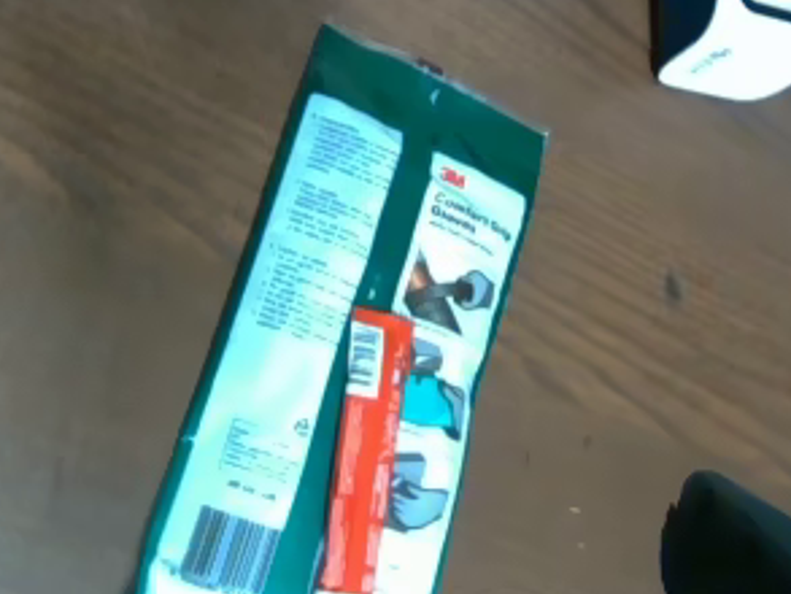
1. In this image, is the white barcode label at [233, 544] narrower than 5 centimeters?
Yes
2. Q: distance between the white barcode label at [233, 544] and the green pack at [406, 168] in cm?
Roughly 19.1 centimeters.
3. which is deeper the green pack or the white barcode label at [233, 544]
Looks like the green pack.
